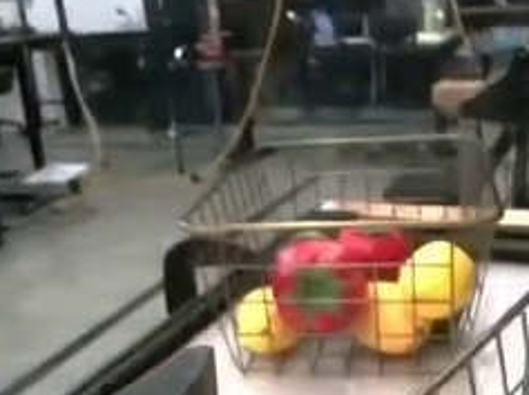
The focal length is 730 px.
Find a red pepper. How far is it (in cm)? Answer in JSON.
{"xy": [320, 282], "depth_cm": 49.5}
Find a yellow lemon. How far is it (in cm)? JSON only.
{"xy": [268, 338], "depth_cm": 52.9}
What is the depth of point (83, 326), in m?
2.635
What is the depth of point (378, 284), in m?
0.516
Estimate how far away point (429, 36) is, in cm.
423.7
